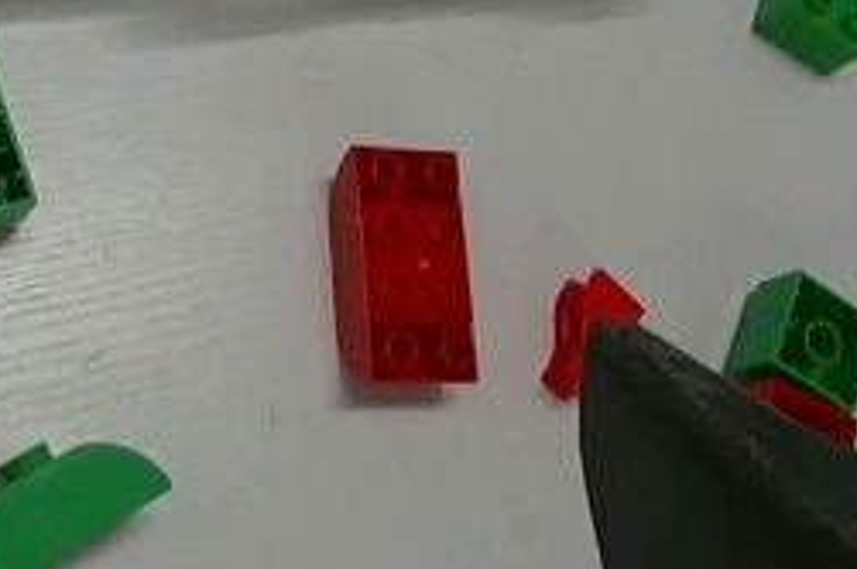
Query: Horizontally in the camera view, the space between the green curved brick seen at <46, 512> and the red brick seen at <402, 269> lies on which side of the red brick seen at <402, 269>, right or left?
A) right
B) left
Result: B
Query: If you slide a sheet of paper down over the printed photo from its top edge, which of the green curved brick seen at <46, 512> or the red brick seen at <402, 269> gets hidden first?
A) the green curved brick
B) the red brick
Result: B
Query: Which way could the green curved brick seen at <46, 512> slide in the image and risk hitting the red brick seen at <402, 269>, left or right?
A) right
B) left
Result: A
Query: Trimming the image from the bottom edge upward, which of the red brick seen at <402, 269> or the green curved brick seen at <46, 512> stays visible longer?
A) the green curved brick
B) the red brick
Result: B
